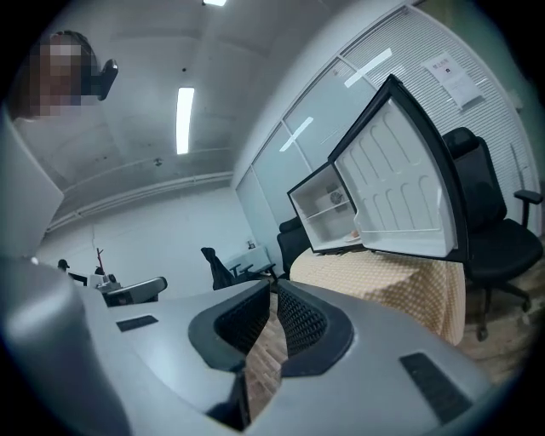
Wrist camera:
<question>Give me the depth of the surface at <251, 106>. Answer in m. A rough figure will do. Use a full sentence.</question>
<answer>In this image, the depth of the surface at <251, 106> is roughly 1.9 m.</answer>
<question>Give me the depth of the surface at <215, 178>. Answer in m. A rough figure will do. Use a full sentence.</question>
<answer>In this image, the depth of the surface at <215, 178> is roughly 2.9 m.</answer>
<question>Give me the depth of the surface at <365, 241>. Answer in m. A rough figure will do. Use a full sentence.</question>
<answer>In this image, the depth of the surface at <365, 241> is roughly 0.4 m.</answer>
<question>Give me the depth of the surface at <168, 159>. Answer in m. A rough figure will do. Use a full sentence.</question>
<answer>In this image, the depth of the surface at <168, 159> is roughly 2.2 m.</answer>
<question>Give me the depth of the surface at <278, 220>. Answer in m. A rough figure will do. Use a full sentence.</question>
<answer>In this image, the depth of the surface at <278, 220> is roughly 2.3 m.</answer>
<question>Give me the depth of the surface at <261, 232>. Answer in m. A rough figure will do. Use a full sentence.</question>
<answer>In this image, the depth of the surface at <261, 232> is roughly 2.8 m.</answer>
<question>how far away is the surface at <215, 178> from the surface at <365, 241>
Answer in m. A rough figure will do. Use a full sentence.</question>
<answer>Going straight from the surface at <365, 241> to the surface at <215, 178> covers 3.3 m.</answer>
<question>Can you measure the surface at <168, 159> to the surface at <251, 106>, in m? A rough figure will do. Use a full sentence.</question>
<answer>The vector from the surface at <168, 159> to the surface at <251, 106> has a length of 2.1 m.</answer>
